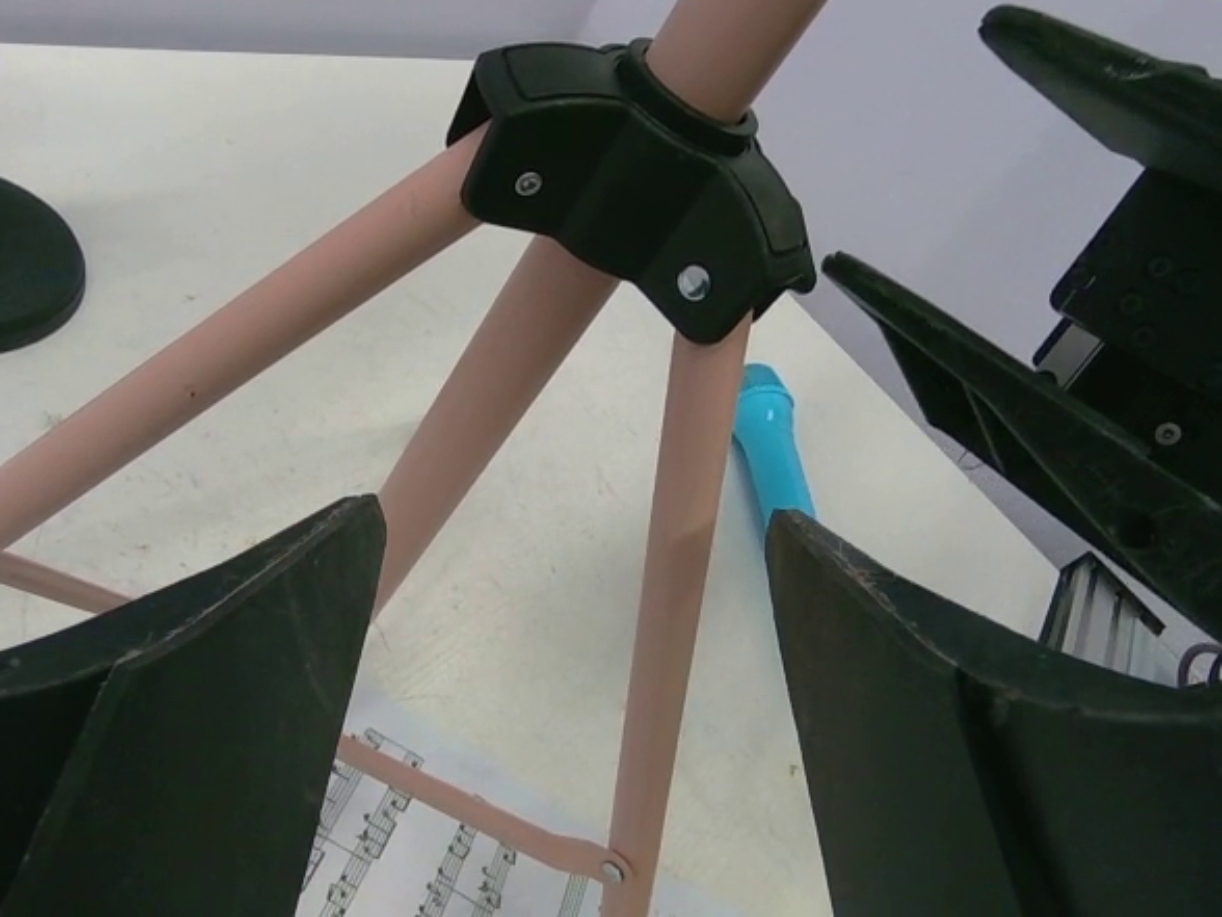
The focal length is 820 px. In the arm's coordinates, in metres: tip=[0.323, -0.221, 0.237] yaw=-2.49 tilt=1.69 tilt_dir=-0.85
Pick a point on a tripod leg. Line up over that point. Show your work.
Tripod leg: pixel (678, 585)
Spot straight below the gripper: (276, 878)
Offset right in the image ≈ 0.028 m
Offset up in the image ≈ 0.001 m
Image right, in the arm's axes = (cos(yaw), sin(yaw)) = (cos(-2.49), sin(-2.49)) = (-0.795, -0.606)
Image up, in the arm's axes = (-sin(yaw), cos(yaw)) = (0.606, -0.795)
Move = offset right * image right + offset up * image up = 0.028 * (-0.795, -0.606) + 0.001 * (0.606, -0.795) = (-0.022, -0.018) m
Target = tip + move = (0.323, -0.221) + (-0.022, -0.018) = (0.301, -0.239) m
Length of the move = sqrt((-0.022)^2 + (-0.018)^2) = 0.028 m
Already lined up (within 0.02 m)? 0.028 >= 0.02, so no
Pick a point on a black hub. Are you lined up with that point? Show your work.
Black hub: pixel (634, 169)
Spot straight below the gripper: (276, 878)
Offset right in the image ≈ -0.019 m (measured parallel to the ground, though from here the point appears right of the landing spot)
Offset up in the image ≈ 0.023 m
Image right, in the arm's axes = (cos(yaw), sin(yaw)) = (cos(-2.49), sin(-2.49)) = (-0.795, -0.606)
Image up, in the arm's axes = (-sin(yaw), cos(yaw)) = (0.606, -0.795)
Move = offset right * image right + offset up * image up = -0.019 * (-0.795, -0.606) + 0.023 * (0.606, -0.795) = (0.029, -0.007) m
Target = tip + move = (0.323, -0.221) + (0.029, -0.007) = (0.352, -0.228) m
Length of the move = sqrt(0.029^2 + (-0.007)^2) = 0.030 m
Lined up (within 0.02 m)? 0.030 >= 0.02, so no
